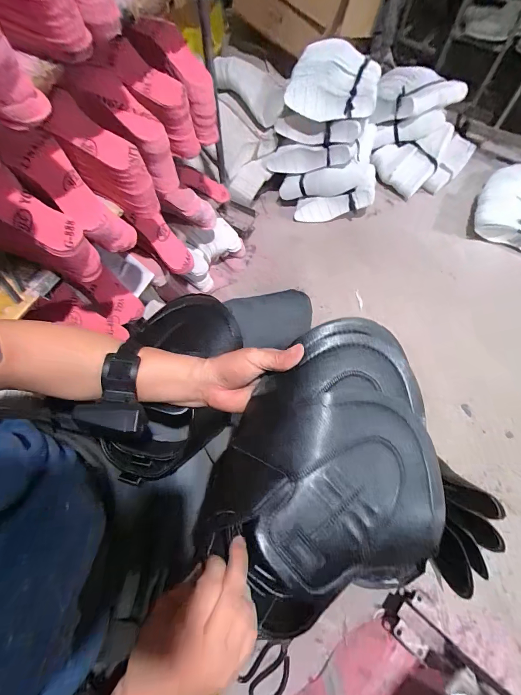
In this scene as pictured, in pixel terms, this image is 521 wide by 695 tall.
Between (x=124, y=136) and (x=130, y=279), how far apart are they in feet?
1.066

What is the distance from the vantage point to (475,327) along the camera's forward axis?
1.027m

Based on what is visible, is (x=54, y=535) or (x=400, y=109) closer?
(x=54, y=535)

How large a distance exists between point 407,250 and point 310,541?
3.775 feet

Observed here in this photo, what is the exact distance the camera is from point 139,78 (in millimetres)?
589

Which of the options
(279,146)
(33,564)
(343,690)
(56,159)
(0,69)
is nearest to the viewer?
(33,564)

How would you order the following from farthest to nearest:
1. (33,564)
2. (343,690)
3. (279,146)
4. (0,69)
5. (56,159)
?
(279,146) → (343,690) → (56,159) → (0,69) → (33,564)

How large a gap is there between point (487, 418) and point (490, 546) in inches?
14.43

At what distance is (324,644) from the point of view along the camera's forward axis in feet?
2.259

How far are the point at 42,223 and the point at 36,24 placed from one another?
0.233m

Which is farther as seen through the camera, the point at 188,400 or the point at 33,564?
the point at 188,400

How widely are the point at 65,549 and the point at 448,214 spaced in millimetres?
1577

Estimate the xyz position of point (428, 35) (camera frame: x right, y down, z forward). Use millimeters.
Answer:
(749, -1393, 1390)

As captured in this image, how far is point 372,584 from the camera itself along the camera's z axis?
71.9cm

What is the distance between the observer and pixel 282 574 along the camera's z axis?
0.796 ft

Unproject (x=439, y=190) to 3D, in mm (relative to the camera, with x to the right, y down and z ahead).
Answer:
(718, -629, 1252)

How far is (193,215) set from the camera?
30.85 inches

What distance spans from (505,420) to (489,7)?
4.707 ft

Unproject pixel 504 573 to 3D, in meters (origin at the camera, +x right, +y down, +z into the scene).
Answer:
(0.583, 0.540, 0.743)

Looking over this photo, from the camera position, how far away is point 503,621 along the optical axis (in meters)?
0.704

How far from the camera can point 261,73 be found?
1.007 metres

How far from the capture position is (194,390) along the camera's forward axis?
0.346m

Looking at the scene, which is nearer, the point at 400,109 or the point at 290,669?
the point at 290,669
